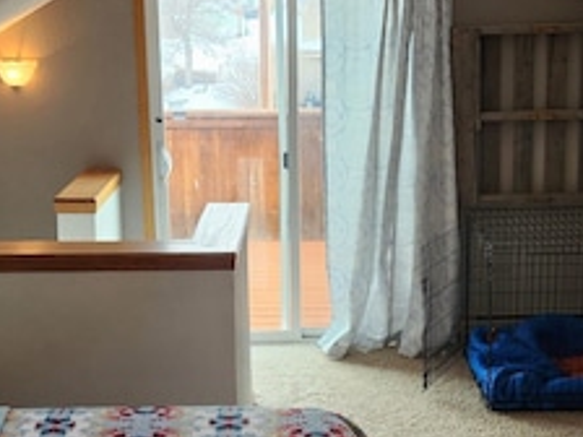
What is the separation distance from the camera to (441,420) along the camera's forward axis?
4839mm

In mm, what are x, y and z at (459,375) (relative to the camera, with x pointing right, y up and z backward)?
(781, -736, -5366)

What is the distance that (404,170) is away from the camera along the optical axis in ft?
18.3

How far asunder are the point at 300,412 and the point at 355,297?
2459mm

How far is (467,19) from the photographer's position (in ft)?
18.1

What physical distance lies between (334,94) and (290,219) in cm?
69

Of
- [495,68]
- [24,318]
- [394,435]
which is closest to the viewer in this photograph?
[24,318]

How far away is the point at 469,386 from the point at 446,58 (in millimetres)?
1534

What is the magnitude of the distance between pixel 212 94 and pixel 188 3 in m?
0.45

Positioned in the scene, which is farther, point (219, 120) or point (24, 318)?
point (219, 120)

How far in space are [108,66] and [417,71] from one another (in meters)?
1.49

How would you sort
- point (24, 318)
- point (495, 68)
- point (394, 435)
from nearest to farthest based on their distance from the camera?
point (24, 318) < point (394, 435) < point (495, 68)

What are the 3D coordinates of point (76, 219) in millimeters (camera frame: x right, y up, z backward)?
(-951, -6, -5032)

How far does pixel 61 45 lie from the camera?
5.53 metres

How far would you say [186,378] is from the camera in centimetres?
403

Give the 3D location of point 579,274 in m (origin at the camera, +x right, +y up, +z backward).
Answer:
(1.44, -0.28, -5.82)

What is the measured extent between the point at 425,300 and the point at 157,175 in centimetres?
146

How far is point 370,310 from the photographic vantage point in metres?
5.69

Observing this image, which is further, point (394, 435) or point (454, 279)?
point (454, 279)

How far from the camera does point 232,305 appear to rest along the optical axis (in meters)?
3.94

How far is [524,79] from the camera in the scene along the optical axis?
5.61 meters

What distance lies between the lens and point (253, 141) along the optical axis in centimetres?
572
